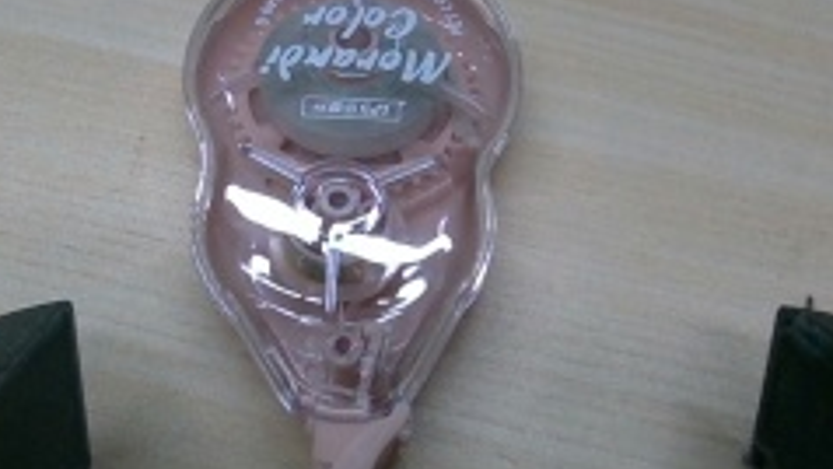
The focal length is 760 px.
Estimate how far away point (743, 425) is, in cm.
10.4
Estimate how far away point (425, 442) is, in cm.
10.2
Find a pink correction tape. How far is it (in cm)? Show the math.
Position in the image: (351, 68)
Edge pixels: (194, 234), (491, 234)
Apparent size = 491 - 194 = 297 px
Actual size ~ 4.2 cm
Distance from the camera = focal length * actual size / apparent size = 760 * 4.2 / 297 = 10.7 cm
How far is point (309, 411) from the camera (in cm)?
9.2
